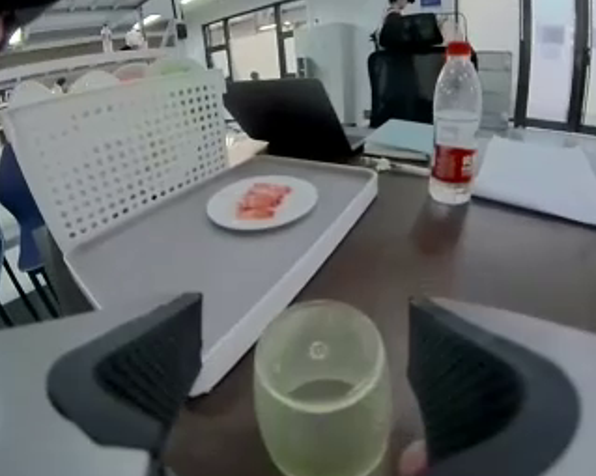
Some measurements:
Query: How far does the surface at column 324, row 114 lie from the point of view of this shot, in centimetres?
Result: 47.4
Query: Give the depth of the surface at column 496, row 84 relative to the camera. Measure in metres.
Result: 2.771
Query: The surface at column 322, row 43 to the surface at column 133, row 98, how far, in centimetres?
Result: 403.0
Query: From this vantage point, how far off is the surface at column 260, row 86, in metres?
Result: 0.470
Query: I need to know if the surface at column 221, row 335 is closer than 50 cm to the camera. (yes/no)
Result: yes
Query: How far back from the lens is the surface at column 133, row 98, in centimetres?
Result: 30.6
